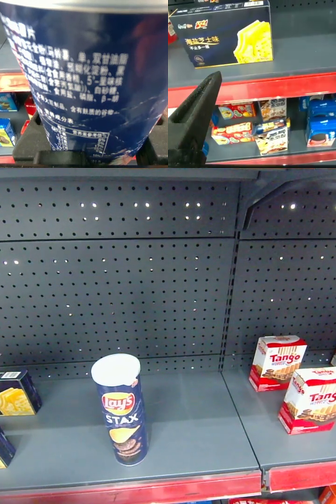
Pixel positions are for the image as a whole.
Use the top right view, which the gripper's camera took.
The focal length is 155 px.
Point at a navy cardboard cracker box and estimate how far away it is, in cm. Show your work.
Position in the image: (226, 35)
Edge pixels: (179, 37), (271, 28)
Apparent span = √((271 - 179)² + (37 - 28)²) = 92 px
Actual span ≈ 15.8 cm
Depth = focal length · actual span / apparent span = 155 · 15.8 / 92 = 26.6 cm
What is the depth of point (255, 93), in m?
0.288
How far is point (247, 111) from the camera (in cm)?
65.4
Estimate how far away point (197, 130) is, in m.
0.083
